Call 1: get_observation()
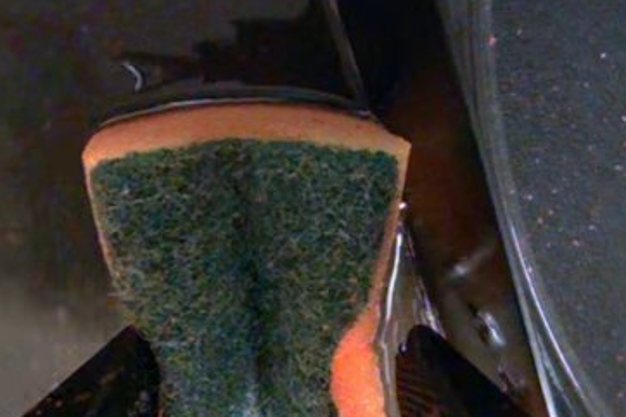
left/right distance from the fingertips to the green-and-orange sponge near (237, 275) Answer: Left by 0.2 inches
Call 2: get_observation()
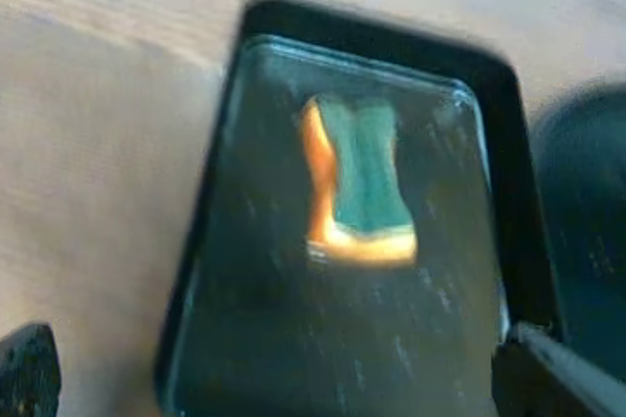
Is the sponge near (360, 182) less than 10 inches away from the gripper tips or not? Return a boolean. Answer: True
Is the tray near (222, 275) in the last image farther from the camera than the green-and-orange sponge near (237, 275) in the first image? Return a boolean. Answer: True
